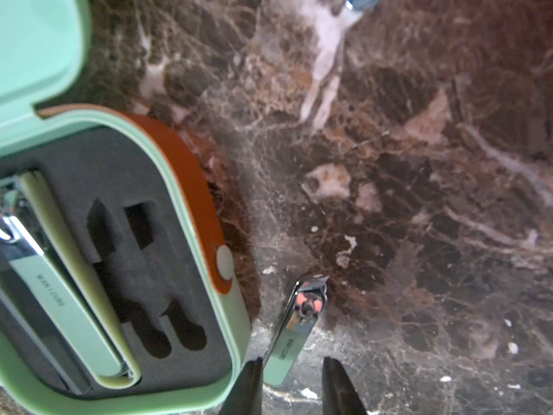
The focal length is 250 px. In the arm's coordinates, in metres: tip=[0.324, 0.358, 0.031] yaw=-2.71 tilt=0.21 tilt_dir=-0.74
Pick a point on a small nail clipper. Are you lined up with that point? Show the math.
Small nail clipper: pixel (295, 330)
Going straight down, the gripper lands at: (293, 355)
Gap right in the picture ≈ 0.001 m
Gap up in the picture ≈ 0.012 m
Picture right, in the arm's axes = (cos(yaw), sin(yaw)) = (cos(-2.71), sin(-2.71)) = (-0.908, -0.418)
Picture up, in the arm's axes = (-sin(yaw), cos(yaw)) = (0.418, -0.908)
Move = gap right × picture right + gap up × picture up = 0.001 × (-0.908, -0.418) + 0.012 × (0.418, -0.908) = (0.004, -0.011) m
New position = tip + move = (0.324, 0.358) + (0.004, -0.011) = (0.328, 0.347) m
Distance to move = √(0.004² + (-0.011)²) = 0.012 m
Lined up (within 0.02 m)? 0.012 < 0.02, so yes
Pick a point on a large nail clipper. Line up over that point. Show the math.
Large nail clipper: pixel (63, 307)
Going straight down, the gripper lands at: (293, 355)
Gap right in the picture ≈ -0.084 m
Gap up in the picture ≈ 0.022 m
Picture right, in the arm's axes = (cos(yaw), sin(yaw)) = (cos(-2.71), sin(-2.71)) = (-0.908, -0.418)
Picture up, in the arm's axes = (-sin(yaw), cos(yaw)) = (0.418, -0.908)
Move = gap right × picture right + gap up × picture up = -0.084 × (-0.908, -0.418) + 0.022 × (0.418, -0.908) = (0.085, 0.015) m
New position = tip + move = (0.324, 0.358) + (0.085, 0.015) = (0.409, 0.373) m
Distance to move = √(0.085² + 0.015²) = 0.086 m
Lined up already (within 0.02 m)? 0.086 ≥ 0.02, so no
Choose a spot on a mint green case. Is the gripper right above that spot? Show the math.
Mint green case: pixel (129, 407)
Going straight down, the gripper lands at: (293, 355)
Gap right in the picture ≈ -0.072 m
Gap up in the picture ≈ -0.026 m
Picture right, in the arm's axes = (cos(yaw), sin(yaw)) = (cos(-2.71), sin(-2.71)) = (-0.908, -0.418)
Picture up, in the arm's axes = (-sin(yaw), cos(yaw)) = (0.418, -0.908)
Move = gap right × picture right + gap up × picture up = -0.072 × (-0.908, -0.418) + (-0.026) × (0.418, -0.908) = (0.055, 0.054) m
New position = tip + move = (0.324, 0.358) + (0.055, 0.054) = (0.379, 0.412) m
Distance to move = √(0.055² + 0.054²) = 0.077 m
Lined up (within 0.02 m)? 0.077 ≥ 0.02, so no
